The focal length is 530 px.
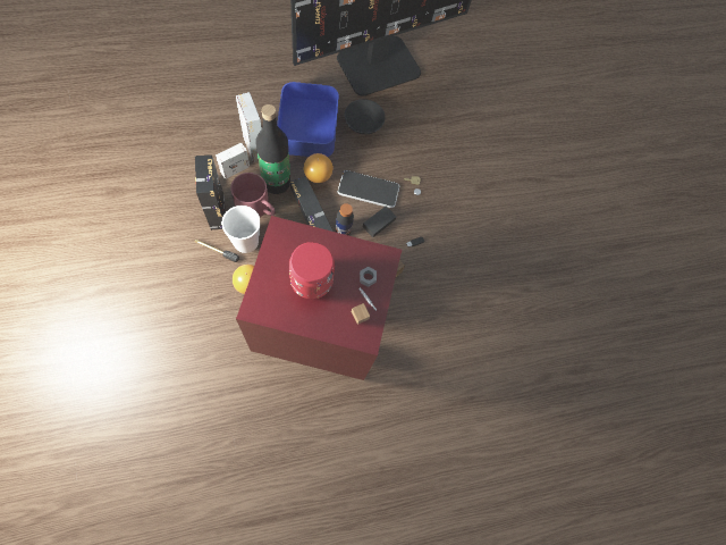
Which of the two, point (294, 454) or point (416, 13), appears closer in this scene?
point (294, 454)

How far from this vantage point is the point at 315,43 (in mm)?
1403

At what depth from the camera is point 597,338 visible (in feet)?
4.471

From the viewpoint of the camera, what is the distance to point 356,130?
1.516 meters

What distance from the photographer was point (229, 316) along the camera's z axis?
1.294 metres

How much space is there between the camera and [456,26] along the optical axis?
1.700 m

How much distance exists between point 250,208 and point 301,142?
0.258 meters

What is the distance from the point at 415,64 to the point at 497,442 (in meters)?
1.103

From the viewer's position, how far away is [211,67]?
155.3cm

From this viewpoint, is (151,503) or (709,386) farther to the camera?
(709,386)

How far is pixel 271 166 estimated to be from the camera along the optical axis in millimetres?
1298

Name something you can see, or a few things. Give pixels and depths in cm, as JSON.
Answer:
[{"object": "monitor", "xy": [370, 26], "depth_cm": 143.7}, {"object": "phone", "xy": [369, 189], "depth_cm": 144.8}, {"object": "box", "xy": [233, 160], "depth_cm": 137.5}, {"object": "bottle", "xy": [273, 153], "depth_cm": 125.1}]

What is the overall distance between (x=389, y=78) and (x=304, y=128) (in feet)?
1.015

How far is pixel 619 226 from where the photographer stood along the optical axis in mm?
1490

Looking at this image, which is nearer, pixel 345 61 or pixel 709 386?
pixel 709 386

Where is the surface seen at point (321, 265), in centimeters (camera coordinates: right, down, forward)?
(-7.5, -1.3, 96.4)

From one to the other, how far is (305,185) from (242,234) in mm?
208

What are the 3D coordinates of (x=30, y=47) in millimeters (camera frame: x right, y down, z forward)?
(-949, -642, 1519)
